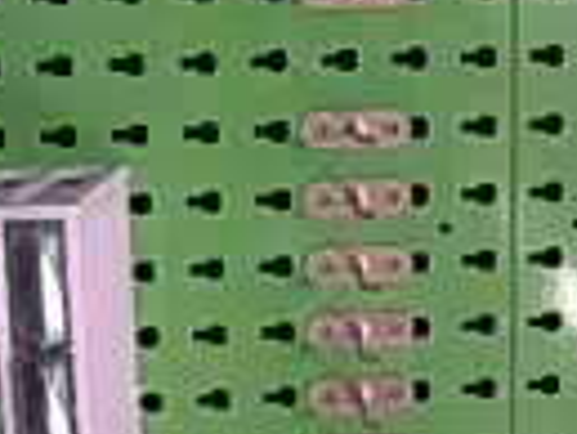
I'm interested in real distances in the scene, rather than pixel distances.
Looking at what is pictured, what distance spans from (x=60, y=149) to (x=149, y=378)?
0.179 m

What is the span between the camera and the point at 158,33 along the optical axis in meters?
0.679

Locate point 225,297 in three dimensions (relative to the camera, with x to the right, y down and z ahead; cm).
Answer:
(-4.4, 5.8, 71.8)

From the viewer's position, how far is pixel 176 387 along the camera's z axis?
2.404 feet

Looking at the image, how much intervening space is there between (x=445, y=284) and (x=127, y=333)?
23.0 centimetres

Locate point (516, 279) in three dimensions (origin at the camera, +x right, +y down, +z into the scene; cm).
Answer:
(17.1, 4.6, 71.1)

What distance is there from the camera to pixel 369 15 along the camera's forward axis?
2.210ft

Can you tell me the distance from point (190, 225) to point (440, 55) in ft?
0.713

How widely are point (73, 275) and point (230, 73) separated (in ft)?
0.653

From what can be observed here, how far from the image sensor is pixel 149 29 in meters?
0.679

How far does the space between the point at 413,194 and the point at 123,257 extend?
217 mm

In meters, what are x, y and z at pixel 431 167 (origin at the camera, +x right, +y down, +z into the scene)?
(0.105, -0.036, 0.695)

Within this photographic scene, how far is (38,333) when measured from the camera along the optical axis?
1.862 feet

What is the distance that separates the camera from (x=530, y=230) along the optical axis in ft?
2.309

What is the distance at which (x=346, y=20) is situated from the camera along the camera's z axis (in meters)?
0.674

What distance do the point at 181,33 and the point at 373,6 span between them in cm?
13.6

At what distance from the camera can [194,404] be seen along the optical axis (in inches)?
28.91

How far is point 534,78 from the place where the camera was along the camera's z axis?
0.680 metres
